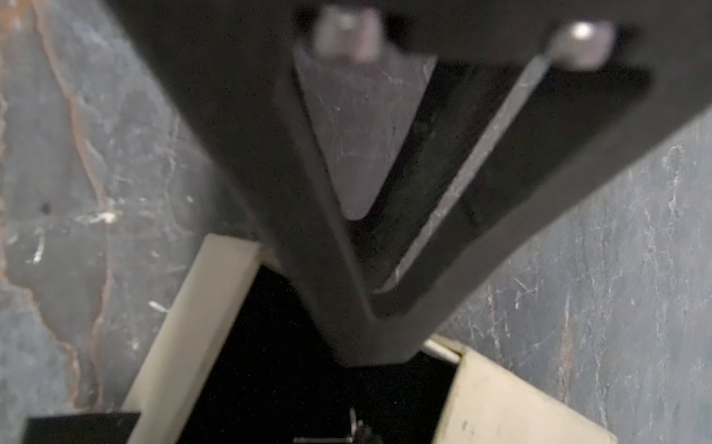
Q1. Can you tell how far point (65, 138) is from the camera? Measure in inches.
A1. 3.3 in.

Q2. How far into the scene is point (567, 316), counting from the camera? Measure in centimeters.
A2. 19.8 cm.

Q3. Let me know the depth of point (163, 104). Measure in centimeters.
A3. 9.3 cm.

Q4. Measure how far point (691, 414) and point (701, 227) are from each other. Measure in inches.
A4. 4.5 in.

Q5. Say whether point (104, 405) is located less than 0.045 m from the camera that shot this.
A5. No.

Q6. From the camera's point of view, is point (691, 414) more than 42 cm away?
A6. No.

